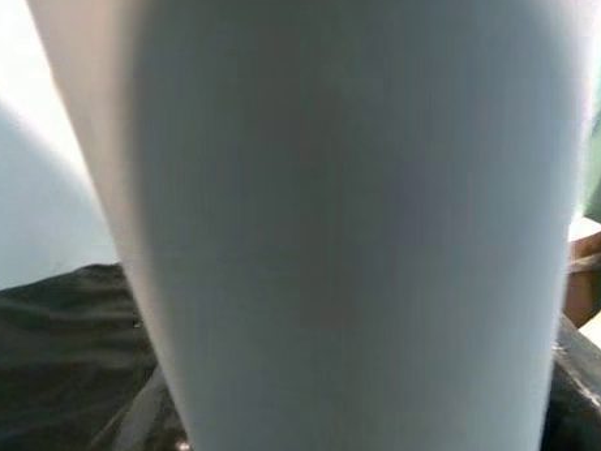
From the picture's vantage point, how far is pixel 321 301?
0.054 m

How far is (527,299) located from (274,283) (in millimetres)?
28

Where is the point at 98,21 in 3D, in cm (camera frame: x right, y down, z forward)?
(-1.8, -1.8, 4.6)

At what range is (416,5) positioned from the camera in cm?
4.4

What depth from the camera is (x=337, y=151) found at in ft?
0.156

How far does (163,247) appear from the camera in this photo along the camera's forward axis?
55 mm

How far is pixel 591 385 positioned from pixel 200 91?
56mm

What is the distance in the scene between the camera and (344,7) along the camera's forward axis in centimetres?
4.4

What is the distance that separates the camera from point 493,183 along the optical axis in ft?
0.164

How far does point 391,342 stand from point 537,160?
0.90 inches

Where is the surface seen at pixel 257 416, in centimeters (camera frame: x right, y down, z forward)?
(-0.5, 2.1, 5.9)

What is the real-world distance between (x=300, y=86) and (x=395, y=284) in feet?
0.070

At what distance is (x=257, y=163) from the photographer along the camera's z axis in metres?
0.049

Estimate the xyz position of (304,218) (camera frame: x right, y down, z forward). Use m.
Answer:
(0.000, -0.001, 0.050)

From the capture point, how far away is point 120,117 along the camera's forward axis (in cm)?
5.0

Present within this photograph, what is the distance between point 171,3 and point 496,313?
4.4 centimetres

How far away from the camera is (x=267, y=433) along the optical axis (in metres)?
0.060
